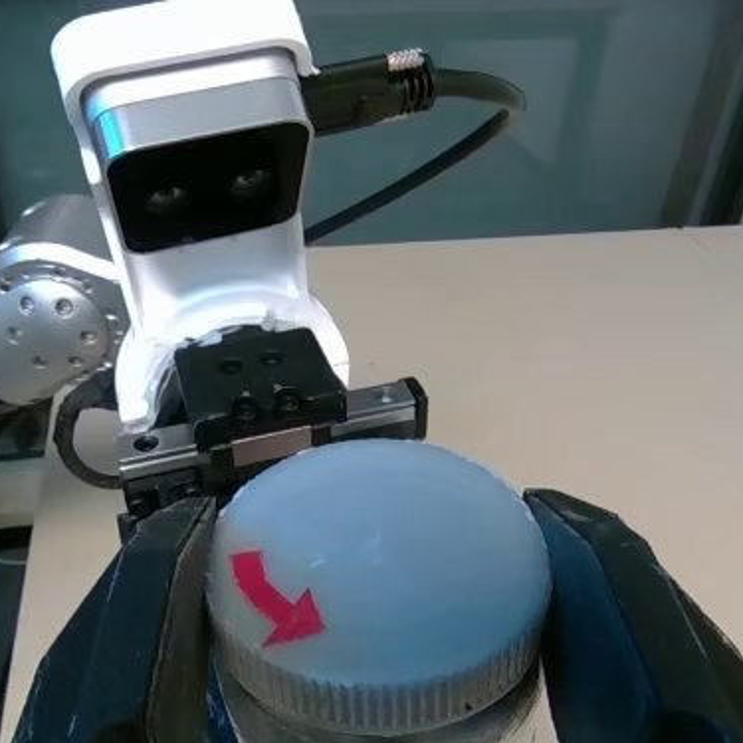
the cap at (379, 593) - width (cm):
5
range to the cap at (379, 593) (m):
0.11
